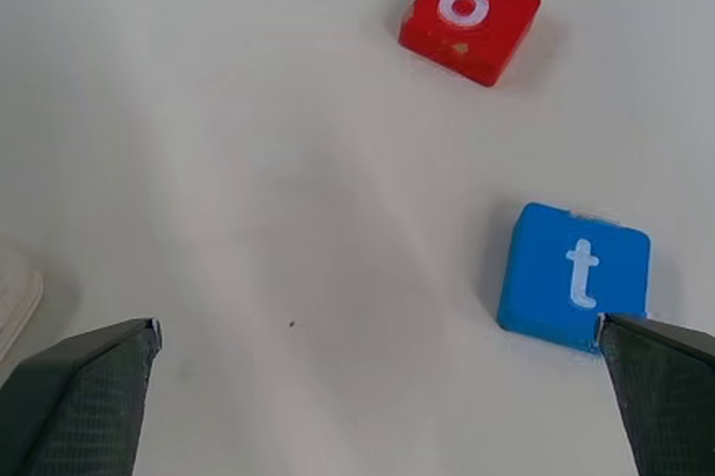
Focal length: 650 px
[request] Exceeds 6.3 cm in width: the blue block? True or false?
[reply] false
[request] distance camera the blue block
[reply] 15.0 cm
